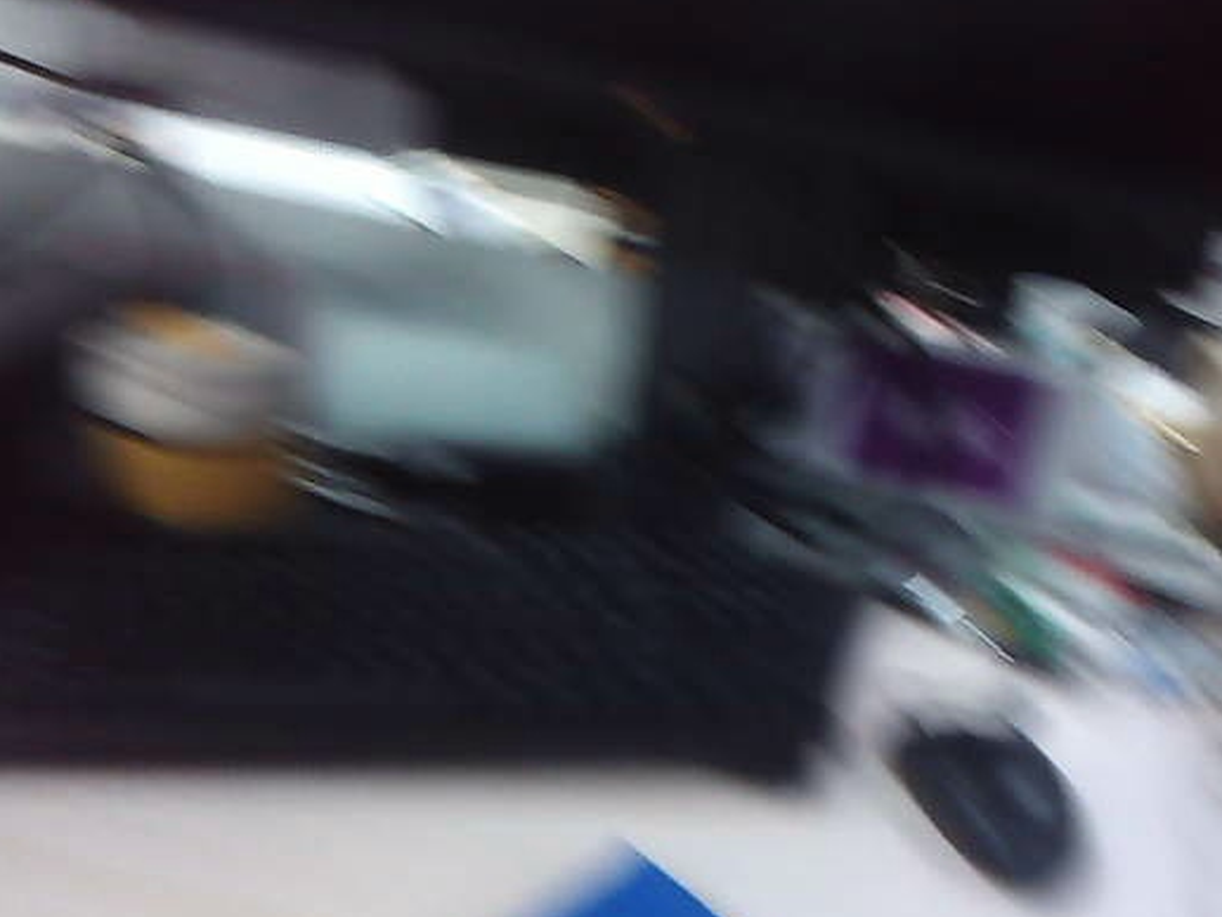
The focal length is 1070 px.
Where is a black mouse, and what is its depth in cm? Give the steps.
Pixel: (991, 792)
Edges: (934, 734), (1064, 864)
Size in the image = √((1064 - 934)² + (864 - 734)²) = 184 px
Real size ≈ 7.8 cm
Depth = focal length × real size / size in the image = 1070 × 7.8 / 184 = 45.4 cm
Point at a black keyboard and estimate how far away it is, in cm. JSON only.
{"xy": [336, 639], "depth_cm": 46.5}
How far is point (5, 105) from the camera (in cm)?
65.7
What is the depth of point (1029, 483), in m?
0.635
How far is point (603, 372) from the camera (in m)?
0.662
